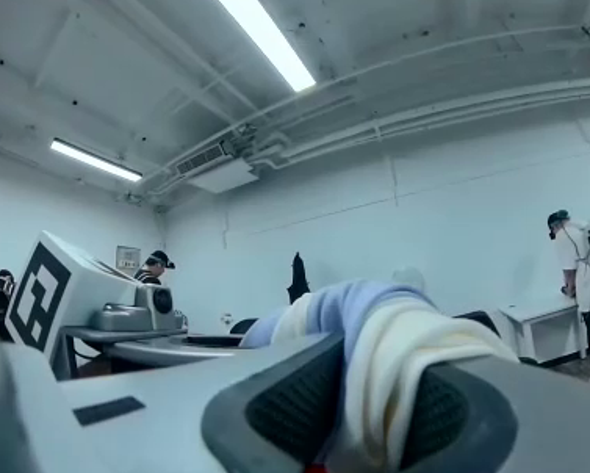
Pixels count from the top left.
Input: From the camera, how far is point 273,304? Round it. Tell me briefly.
Output: The depth is 2.9 m.
Input: Quick one: point 517,256 nearer the lens than point 213,279?
Output: yes
Input: Is it more than 1.4 m from the camera to point 345,138?
Output: yes
Input: How much farther than point 457,105 is point 326,212 from the camera? Round it. Tell me briefly.
Output: Point 326,212 sits 1.1 m further back.
Input: camera to point 485,138 distance pls
Round it. Tell me briefly.
Output: Estimated at 1.8 m.
Input: Find the real distance, not the image one, between point 345,138 and point 517,256. Round it. Tell me briefly.
Output: Best guess: 2.1 m.
Input: What's the straight distance from point 273,304 over to point 326,212? Round it. Tell me briefly.
Output: 1.3 m or so.
